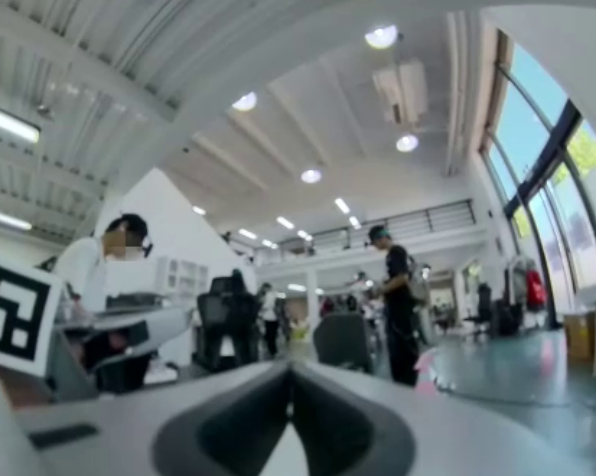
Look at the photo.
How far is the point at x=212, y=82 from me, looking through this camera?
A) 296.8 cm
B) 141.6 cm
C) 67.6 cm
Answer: B
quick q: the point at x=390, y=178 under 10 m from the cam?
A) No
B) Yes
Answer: B
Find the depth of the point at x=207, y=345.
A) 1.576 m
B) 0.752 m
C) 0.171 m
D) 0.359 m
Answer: A
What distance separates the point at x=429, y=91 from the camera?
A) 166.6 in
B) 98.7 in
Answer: A
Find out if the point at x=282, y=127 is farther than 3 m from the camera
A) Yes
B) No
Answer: A
